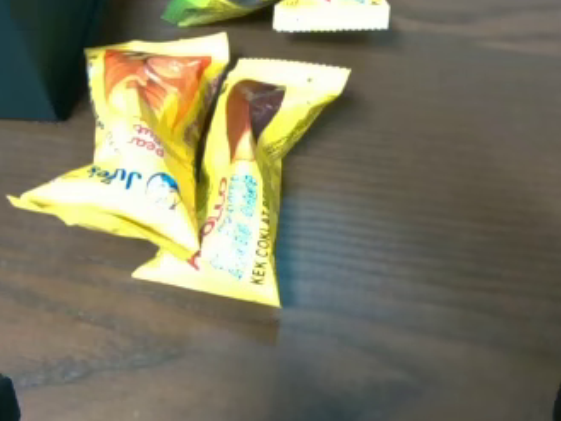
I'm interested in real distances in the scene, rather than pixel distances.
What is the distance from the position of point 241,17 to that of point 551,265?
0.616ft

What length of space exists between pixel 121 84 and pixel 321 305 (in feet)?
0.367

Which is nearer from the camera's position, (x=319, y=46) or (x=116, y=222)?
(x=116, y=222)

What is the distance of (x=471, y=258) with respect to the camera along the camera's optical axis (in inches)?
8.54

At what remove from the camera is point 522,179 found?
9.38 inches

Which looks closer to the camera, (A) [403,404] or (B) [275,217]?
(A) [403,404]

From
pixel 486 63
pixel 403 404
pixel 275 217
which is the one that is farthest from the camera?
pixel 486 63

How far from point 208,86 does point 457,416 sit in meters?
0.156

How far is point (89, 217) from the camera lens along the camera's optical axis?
0.188 m

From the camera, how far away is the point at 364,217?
0.225 meters

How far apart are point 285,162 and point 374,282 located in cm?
6.4

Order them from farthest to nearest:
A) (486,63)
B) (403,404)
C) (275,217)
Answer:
(486,63)
(275,217)
(403,404)

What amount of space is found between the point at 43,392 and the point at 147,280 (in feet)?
0.168

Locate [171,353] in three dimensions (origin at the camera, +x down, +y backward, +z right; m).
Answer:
(0.050, -0.192, -0.038)

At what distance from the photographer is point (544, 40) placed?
0.939ft

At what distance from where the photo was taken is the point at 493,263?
0.216m

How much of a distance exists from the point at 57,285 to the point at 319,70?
13.2 cm

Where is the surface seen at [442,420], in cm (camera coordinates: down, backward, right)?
(7.0, -18.4, 5.4)

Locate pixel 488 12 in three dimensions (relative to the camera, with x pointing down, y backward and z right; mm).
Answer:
(-106, -296, 111)

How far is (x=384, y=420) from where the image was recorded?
0.601ft

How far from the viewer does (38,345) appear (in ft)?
0.630

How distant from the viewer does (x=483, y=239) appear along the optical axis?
0.728 ft

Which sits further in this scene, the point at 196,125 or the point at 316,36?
the point at 316,36
